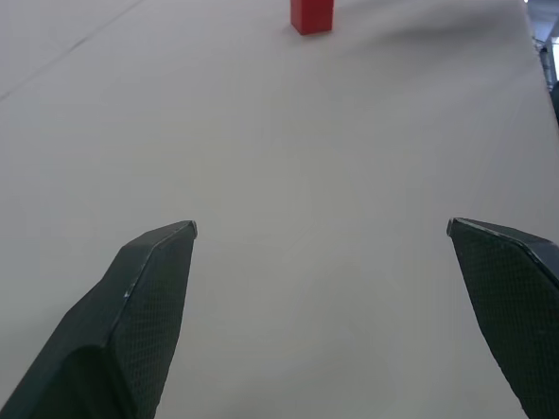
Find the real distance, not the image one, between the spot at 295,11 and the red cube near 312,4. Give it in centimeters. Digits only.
2.0
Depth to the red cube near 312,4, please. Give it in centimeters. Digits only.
31.4
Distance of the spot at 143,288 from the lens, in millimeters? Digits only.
66
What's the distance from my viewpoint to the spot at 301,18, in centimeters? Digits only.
32.1
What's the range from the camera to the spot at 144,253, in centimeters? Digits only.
7.2
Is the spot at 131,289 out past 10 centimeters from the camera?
No.
